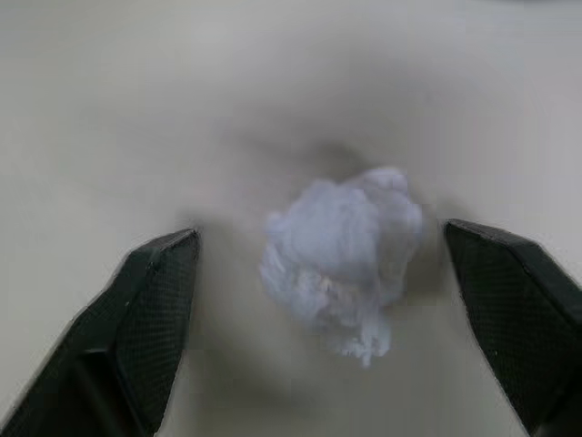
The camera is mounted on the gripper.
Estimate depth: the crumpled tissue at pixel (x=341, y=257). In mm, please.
It's 89 millimetres away.

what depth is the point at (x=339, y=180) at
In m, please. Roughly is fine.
About 0.10 metres from the camera.

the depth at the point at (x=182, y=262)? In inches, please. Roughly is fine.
Roughly 3 inches from the viewpoint.

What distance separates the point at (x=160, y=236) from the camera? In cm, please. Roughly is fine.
It's roughly 9 centimetres from the lens.

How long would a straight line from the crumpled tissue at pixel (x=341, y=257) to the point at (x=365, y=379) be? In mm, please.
31 millimetres

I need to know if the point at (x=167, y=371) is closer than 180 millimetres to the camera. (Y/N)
Y.

